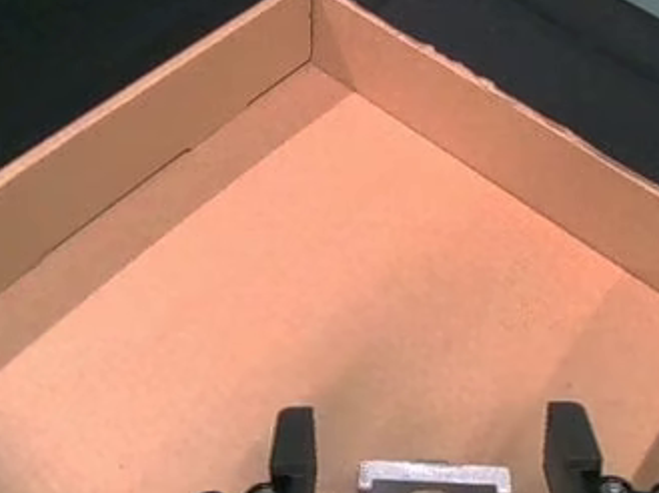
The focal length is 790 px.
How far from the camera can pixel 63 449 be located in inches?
8.92

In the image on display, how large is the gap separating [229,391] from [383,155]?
105 mm

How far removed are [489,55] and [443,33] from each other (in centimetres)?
2.2

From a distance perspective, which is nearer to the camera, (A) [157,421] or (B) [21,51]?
(A) [157,421]

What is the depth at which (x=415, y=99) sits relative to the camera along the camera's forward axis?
28.7 cm

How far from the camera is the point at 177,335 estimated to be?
247 mm

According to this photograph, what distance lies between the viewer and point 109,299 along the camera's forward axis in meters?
0.253

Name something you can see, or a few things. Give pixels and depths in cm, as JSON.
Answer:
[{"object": "box", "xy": [535, 161], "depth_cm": 26.6}]

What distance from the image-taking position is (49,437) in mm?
228

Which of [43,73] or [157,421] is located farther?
[43,73]

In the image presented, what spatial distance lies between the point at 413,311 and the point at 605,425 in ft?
0.221

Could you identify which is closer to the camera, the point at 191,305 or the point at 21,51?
the point at 191,305

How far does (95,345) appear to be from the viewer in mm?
244

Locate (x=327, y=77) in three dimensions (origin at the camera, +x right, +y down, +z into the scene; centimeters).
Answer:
(-0.1, -6.8, 31.1)

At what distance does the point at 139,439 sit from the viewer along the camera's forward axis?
0.229m

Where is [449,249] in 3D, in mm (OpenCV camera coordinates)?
(41, 1, 270)

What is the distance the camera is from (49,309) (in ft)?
0.818

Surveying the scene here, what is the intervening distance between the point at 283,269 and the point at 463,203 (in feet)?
0.229
